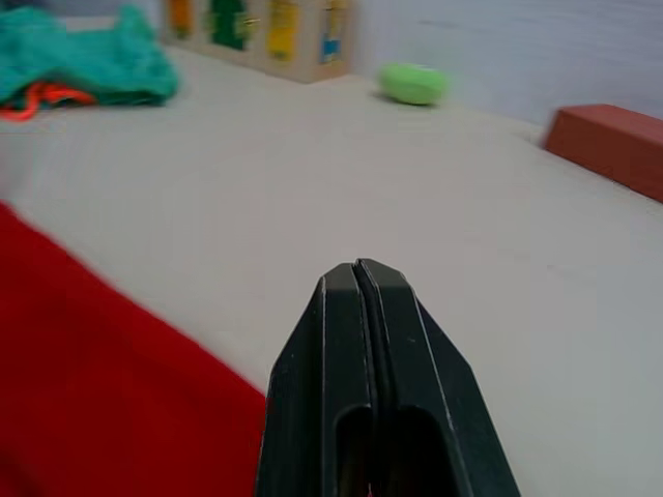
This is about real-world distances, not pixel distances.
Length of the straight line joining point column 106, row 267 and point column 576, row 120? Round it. 50 cm
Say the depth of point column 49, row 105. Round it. 39 cm
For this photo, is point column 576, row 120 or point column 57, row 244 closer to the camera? point column 57, row 244
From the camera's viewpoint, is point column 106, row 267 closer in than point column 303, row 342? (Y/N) N
